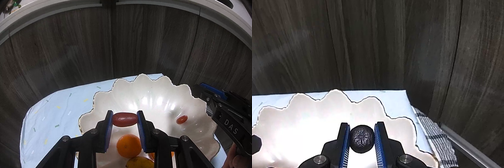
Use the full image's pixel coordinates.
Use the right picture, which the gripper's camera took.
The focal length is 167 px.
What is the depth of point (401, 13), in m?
0.302
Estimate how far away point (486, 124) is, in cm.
22.1
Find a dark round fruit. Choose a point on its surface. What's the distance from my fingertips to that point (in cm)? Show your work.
Where the fingertips would meet: pixel (362, 128), depth: about 12.9 cm
Dark round fruit: pixel (361, 138), depth: about 11.4 cm
Ahead = object depth - fingertip depth = 11.4 - 12.9 = -1.5 cm
Right of the fingertips: about -0.1 cm
Down from the fingertips: about 0.3 cm
Straight-line distance = sqrt(ahead^2 + right^2 + down^2) = sqrt((-1.5)^2 + (-0.1)^2 + 0.3^2) = 1.5 cm
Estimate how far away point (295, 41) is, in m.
0.467
